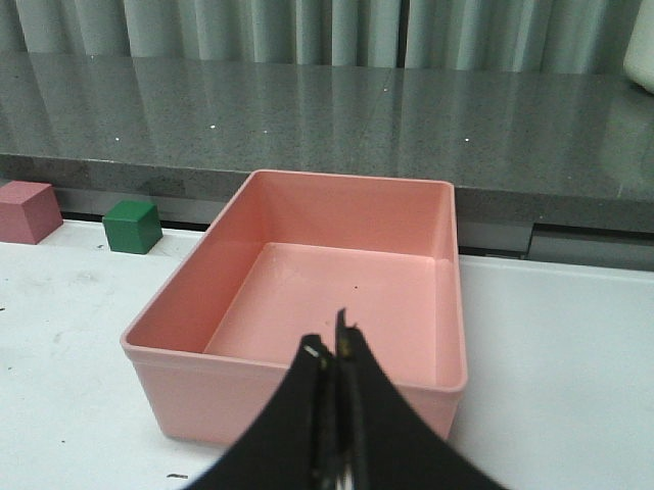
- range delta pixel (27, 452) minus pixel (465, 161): -263 mm
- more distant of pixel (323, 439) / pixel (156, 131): pixel (156, 131)
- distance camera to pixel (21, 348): 496 mm
